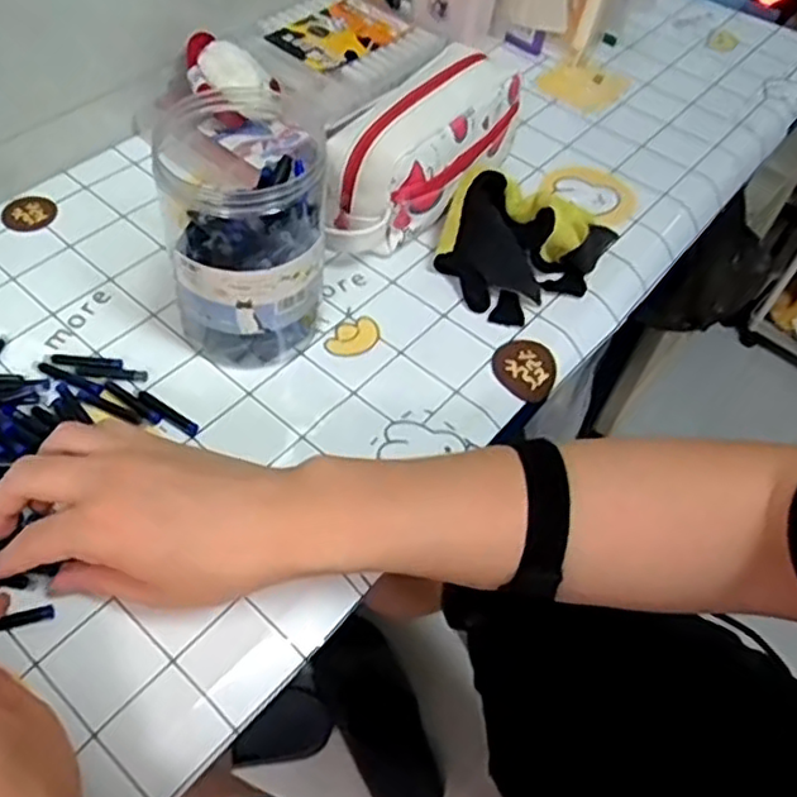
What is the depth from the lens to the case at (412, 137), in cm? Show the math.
Edge pixels: (326, 221), (518, 75)
True span parallel to the image plane ≈ 18.7 cm
Span in pixels = √((518 - 326)² + (221 - 75)²) = 241 px
Focal length ≈ 770 px
Depth = focal length × true span / span in pixels = 770 × 18.7 / 241 = 59.7 cm
